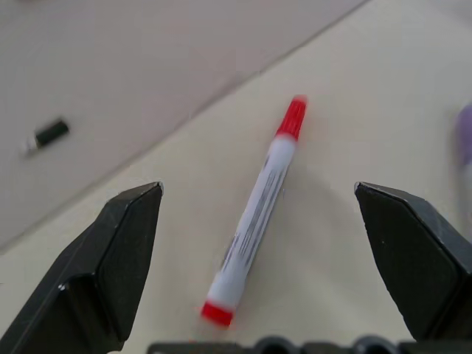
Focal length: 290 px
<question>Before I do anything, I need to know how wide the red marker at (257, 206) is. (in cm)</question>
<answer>1.3</answer>
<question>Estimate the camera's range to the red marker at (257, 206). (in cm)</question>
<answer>14.9</answer>
